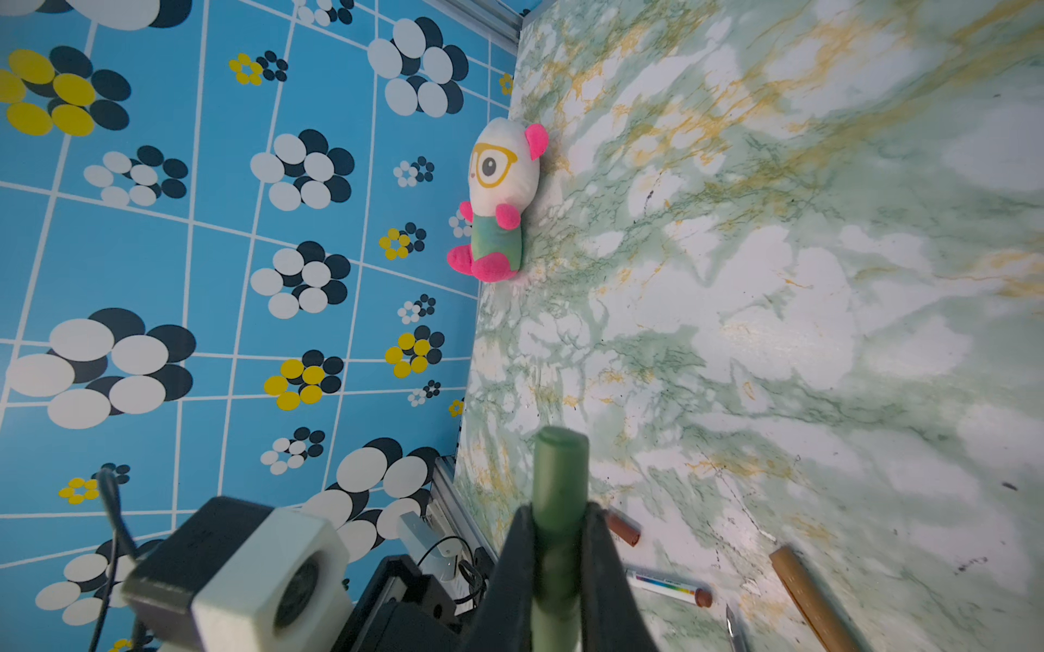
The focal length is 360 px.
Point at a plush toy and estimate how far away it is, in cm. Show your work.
Location: (509, 148)
Edges: (470, 193), (526, 206)
Size in the image = √((526 − 470)² + (206 − 193)²) = 57 px
Real size ≈ 7.4 cm
Depth = focal length × real size ÷ size in the image = 360 × 7.4 ÷ 57 = 46.7 cm
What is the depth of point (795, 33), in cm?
24.2
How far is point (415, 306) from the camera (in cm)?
61.8
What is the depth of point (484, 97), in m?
0.618
